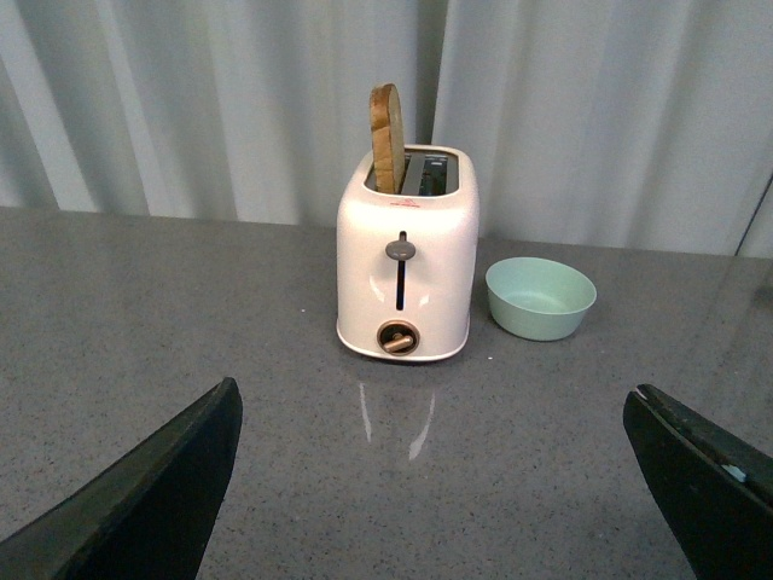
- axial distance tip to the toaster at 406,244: 27.6cm
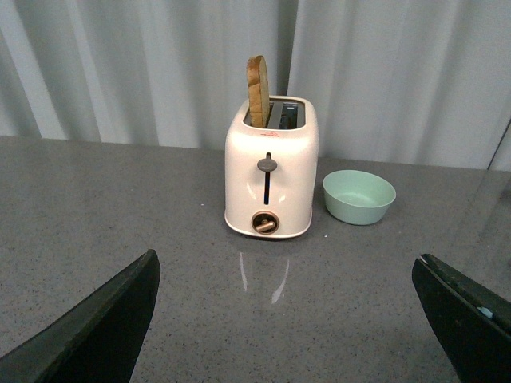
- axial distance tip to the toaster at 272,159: 28.3cm
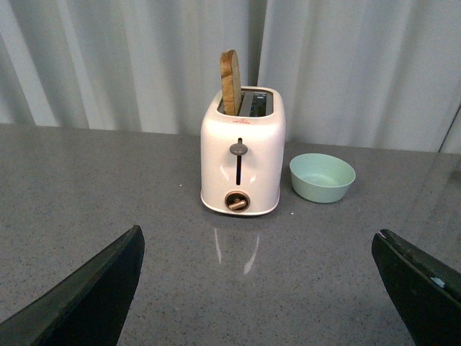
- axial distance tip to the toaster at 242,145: 27.6cm
